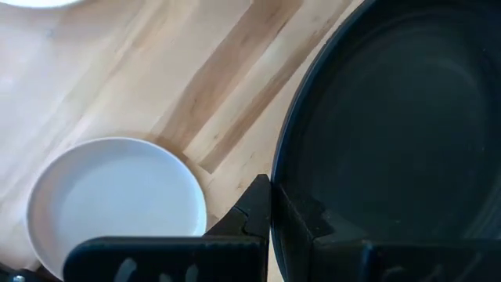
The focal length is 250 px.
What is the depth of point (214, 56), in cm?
28.9
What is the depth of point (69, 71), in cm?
26.4
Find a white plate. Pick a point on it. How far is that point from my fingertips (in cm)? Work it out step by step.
Where the fingertips would meet: pixel (275, 187), depth ≈ 11.0 cm
White plate: pixel (117, 189), depth ≈ 29.1 cm
Ahead = object depth - fingertip depth = 29.1 - 11.0 = 18.1 cm
Right of the fingertips ≈ -16.5 cm
Down from the fingertips ≈ 3.4 cm
Straight-line distance = √(ahead² + right² + down²) = √(18.1² + (-16.5)² + 3.4²) = 24.7 cm
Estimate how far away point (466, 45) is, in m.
0.125
